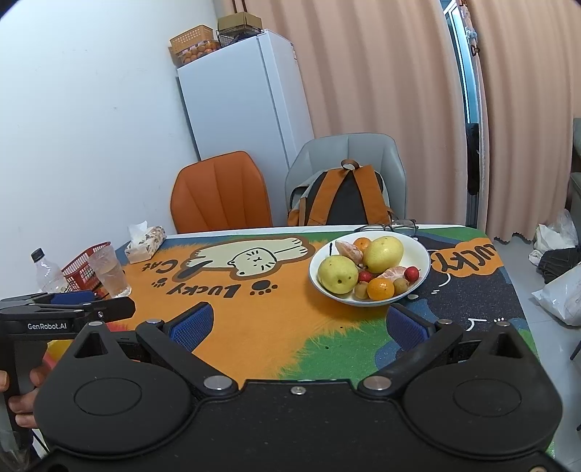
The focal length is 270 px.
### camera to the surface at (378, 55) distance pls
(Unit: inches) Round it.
48

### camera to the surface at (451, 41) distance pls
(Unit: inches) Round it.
41

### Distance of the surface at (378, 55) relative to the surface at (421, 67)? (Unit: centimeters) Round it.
25

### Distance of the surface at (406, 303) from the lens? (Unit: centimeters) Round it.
39

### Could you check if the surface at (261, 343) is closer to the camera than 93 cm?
yes

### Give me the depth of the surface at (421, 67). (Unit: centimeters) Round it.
119

